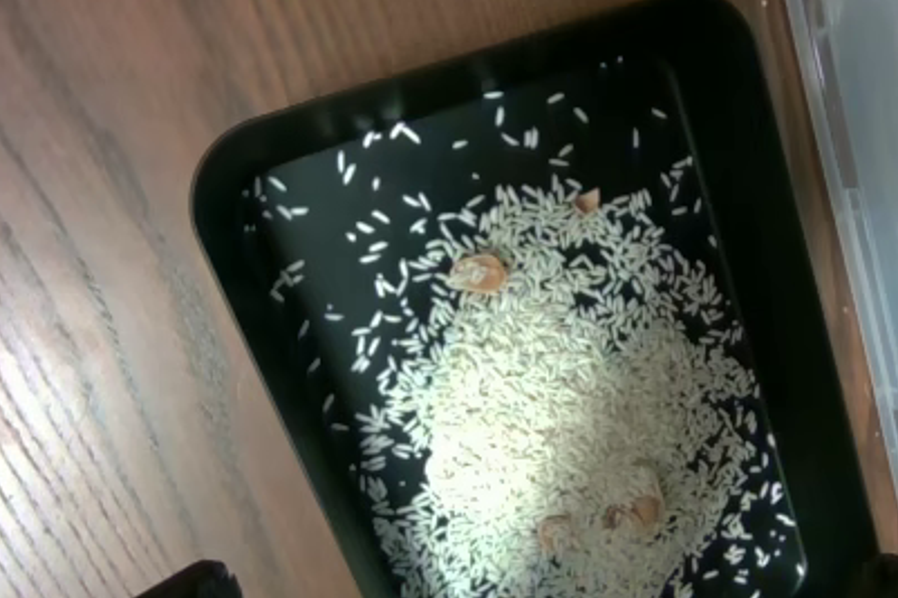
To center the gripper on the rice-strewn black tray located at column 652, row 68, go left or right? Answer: Right
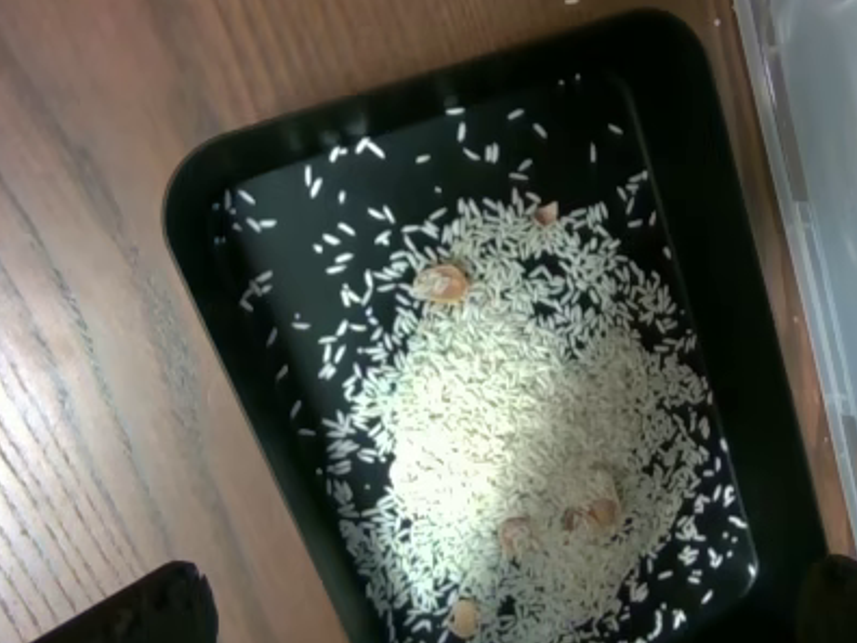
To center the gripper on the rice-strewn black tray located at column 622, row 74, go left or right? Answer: Right
